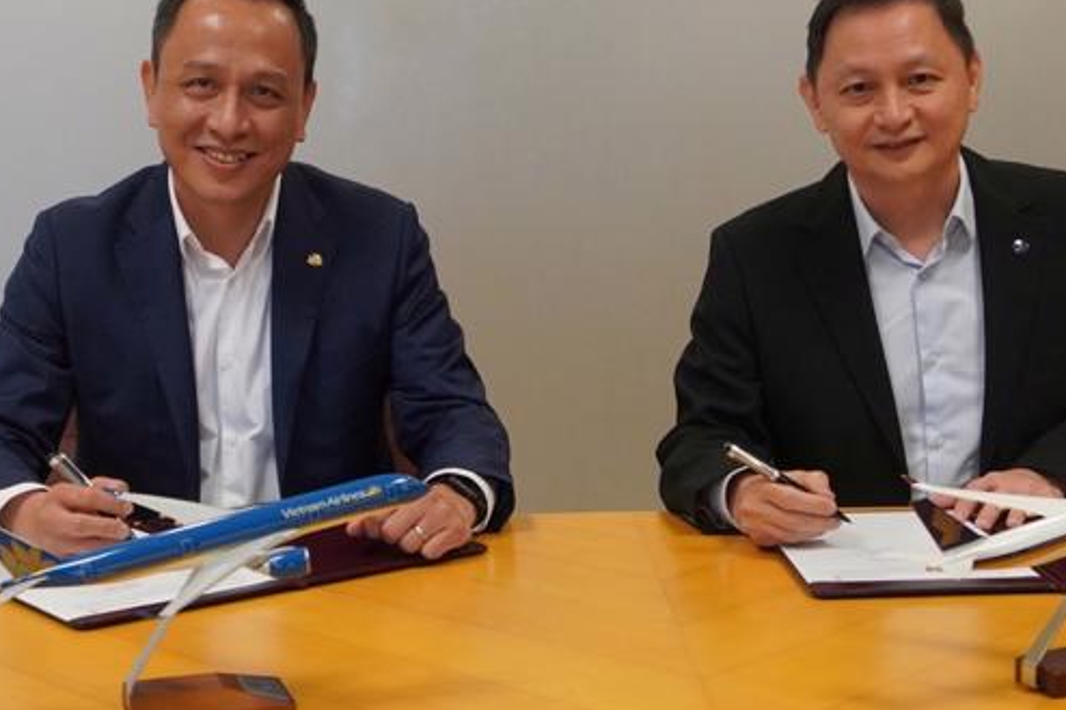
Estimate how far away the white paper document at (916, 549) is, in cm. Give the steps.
Opposite edges: (796, 575), (1036, 571)
Actual span ≈ 35.9 cm
Span in pixels = √((1036 − 796)² + (575 − 571)²) = 240 px
Focal length ≈ 1630 px
Depth = focal length × actual span ÷ span in pixels = 1630 × 35.9 ÷ 240 = 243.8 cm
